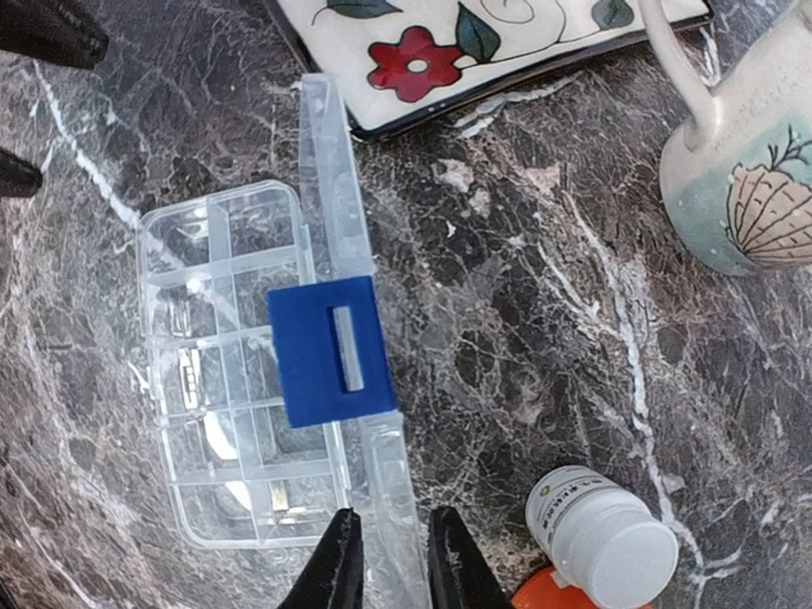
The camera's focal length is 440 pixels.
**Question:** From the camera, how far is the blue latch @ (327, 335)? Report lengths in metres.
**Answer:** 0.076 metres.

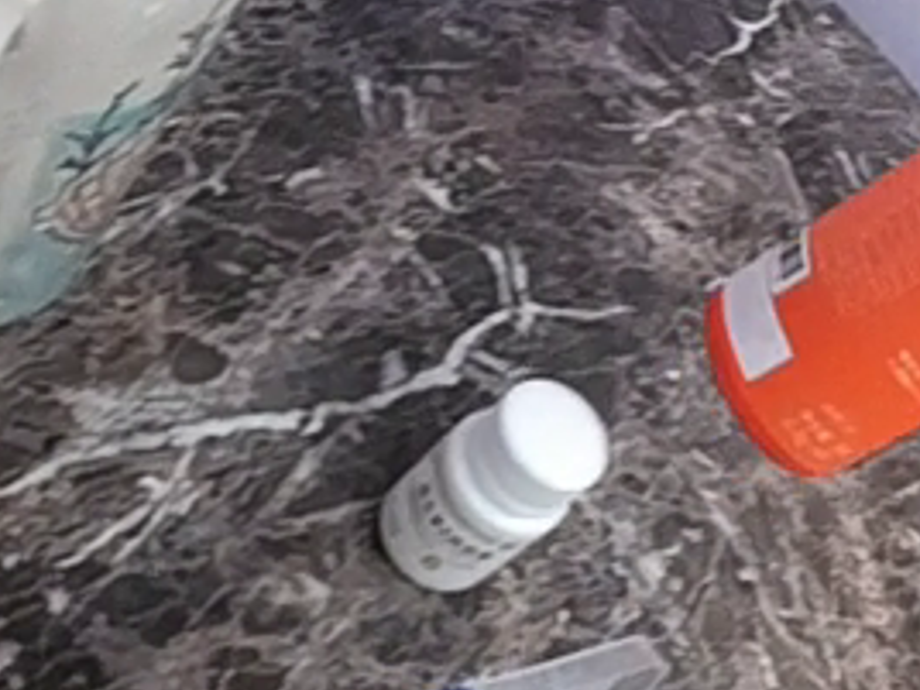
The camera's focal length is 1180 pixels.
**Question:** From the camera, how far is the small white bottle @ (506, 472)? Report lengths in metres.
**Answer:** 0.258 metres.

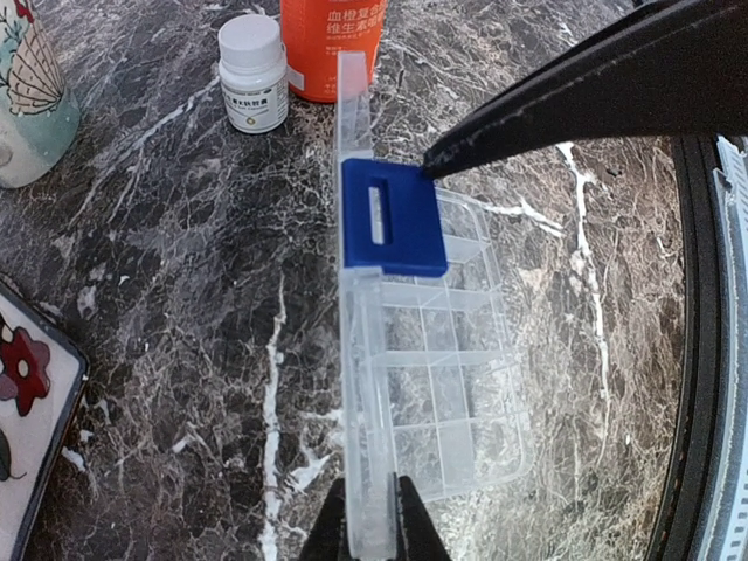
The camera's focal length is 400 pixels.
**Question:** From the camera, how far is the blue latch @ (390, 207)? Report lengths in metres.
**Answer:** 0.075 metres.

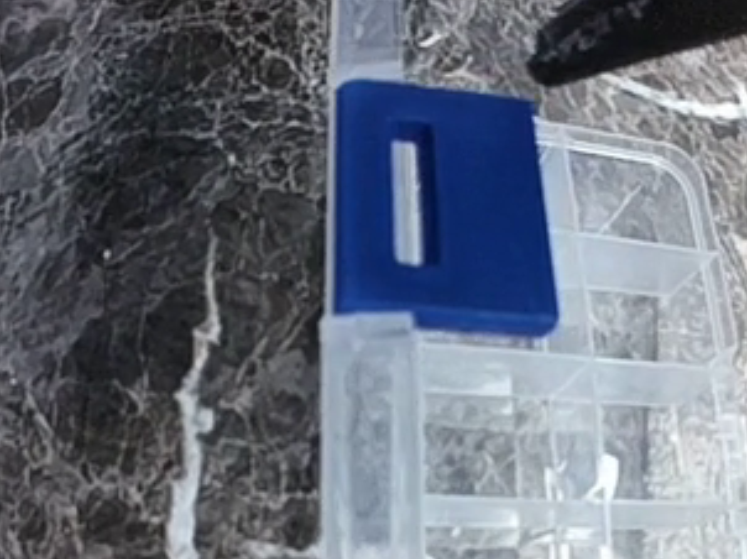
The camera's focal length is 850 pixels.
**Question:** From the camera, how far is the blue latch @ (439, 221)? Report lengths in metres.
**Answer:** 0.074 metres.

